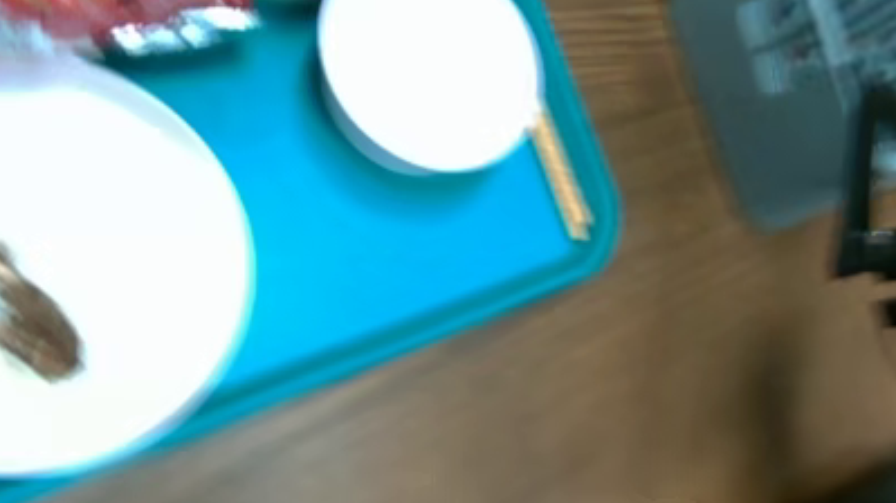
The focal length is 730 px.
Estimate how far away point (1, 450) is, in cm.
30.3
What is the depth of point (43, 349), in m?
0.302
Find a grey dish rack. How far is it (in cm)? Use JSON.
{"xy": [805, 23], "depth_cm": 42.5}
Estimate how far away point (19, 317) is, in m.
0.298
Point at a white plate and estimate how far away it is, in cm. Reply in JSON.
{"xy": [21, 151], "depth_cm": 32.6}
